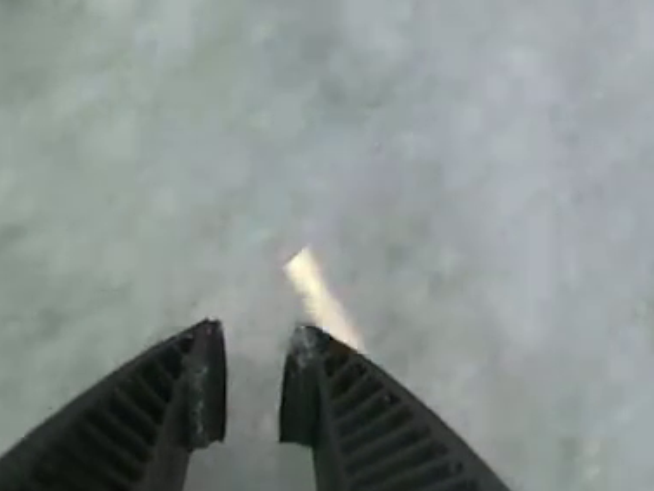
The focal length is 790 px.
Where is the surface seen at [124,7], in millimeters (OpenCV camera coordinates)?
(-42, -49, 159)

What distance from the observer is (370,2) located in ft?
0.65

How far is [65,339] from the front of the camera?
0.475 ft

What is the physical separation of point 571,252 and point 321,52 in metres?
0.09

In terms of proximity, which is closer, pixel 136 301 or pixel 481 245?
pixel 136 301

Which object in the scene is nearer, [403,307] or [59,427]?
[59,427]

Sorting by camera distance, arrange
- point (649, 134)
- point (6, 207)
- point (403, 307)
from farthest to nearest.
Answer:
point (649, 134)
point (403, 307)
point (6, 207)

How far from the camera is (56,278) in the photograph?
14.5 centimetres

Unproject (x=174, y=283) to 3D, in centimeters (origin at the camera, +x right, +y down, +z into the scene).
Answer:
(-3.1, 0.8, 15.8)

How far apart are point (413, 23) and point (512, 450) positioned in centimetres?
11.1

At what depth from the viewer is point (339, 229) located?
0.18 m

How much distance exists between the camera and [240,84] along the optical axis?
17.3 centimetres

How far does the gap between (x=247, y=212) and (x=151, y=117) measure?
0.03 meters

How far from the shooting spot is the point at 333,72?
18.8 centimetres

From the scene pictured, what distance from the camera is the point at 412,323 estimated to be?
19.1cm

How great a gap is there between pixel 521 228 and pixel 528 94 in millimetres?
39

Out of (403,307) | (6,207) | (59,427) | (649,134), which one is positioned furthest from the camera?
(649,134)

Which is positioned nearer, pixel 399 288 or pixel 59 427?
pixel 59 427

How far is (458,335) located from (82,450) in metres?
0.12

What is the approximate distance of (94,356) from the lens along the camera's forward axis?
0.485 ft

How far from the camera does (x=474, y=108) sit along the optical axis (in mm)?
213

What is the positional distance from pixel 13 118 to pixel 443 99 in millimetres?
110

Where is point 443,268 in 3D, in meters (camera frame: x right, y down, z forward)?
(0.029, 0.006, 0.198)
